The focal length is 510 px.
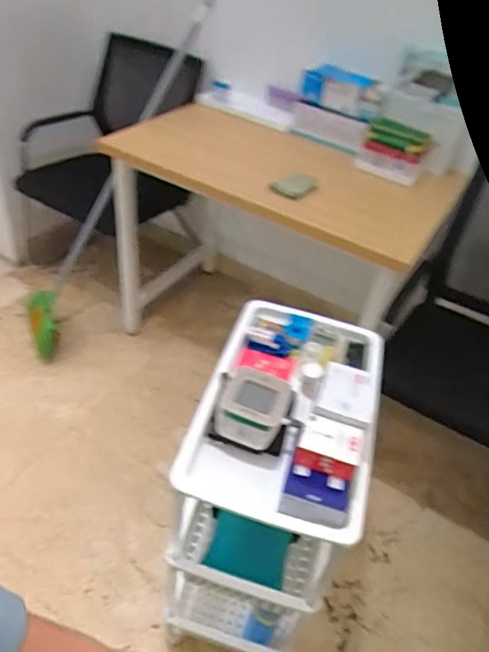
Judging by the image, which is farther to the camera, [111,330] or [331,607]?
[111,330]

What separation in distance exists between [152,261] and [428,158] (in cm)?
98.0

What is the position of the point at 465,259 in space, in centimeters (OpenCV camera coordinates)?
(66.1, -19.8, 152.5)

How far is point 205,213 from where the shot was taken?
1801mm

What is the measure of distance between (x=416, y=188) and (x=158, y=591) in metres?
1.277

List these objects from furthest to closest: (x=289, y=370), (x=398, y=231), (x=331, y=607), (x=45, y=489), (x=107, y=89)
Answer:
(x=107, y=89) → (x=398, y=231) → (x=45, y=489) → (x=331, y=607) → (x=289, y=370)

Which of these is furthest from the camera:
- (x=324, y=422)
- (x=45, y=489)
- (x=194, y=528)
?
(x=45, y=489)

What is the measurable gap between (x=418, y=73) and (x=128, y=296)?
1.163 metres

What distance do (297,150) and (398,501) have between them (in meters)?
1.025

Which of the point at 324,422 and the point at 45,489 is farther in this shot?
the point at 45,489

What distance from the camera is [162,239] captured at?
1.811 meters

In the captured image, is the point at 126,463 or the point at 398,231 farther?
the point at 398,231

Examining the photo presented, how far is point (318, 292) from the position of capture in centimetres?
216.9

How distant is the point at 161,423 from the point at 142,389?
179mm

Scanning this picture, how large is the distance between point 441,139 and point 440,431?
881 millimetres

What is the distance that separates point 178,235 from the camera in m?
1.849

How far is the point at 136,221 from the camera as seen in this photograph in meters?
1.659

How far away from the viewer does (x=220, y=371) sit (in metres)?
0.851

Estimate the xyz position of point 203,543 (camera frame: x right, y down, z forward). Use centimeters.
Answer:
(-8.0, 42.6, 100.1)

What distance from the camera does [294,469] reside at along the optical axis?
0.707 metres

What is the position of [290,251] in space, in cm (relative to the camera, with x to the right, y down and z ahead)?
(18.1, -29.2, 201.4)

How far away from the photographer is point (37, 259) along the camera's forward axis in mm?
2006

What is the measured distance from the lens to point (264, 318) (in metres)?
1.000
